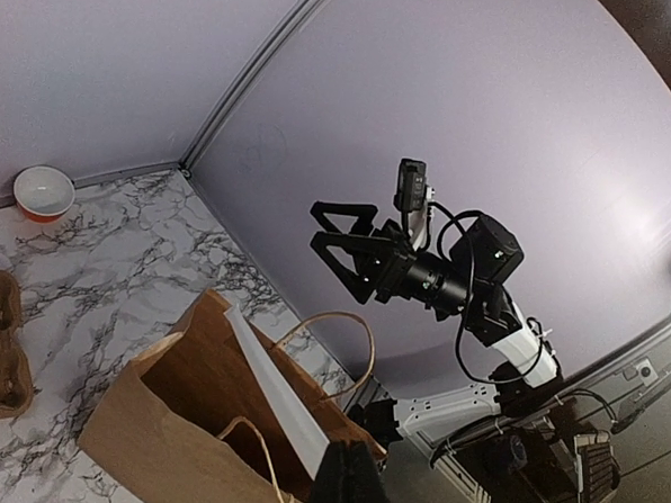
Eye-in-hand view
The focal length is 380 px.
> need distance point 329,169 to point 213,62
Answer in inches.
13.6 inches
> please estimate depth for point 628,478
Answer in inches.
80.6 inches
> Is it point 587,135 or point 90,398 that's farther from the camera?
point 587,135
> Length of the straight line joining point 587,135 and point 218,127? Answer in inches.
32.6 inches
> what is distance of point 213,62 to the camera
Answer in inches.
27.7 inches
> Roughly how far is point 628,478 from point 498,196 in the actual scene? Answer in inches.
123.4 inches
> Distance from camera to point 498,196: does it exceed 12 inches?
yes
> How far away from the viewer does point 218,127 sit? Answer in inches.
35.1 inches
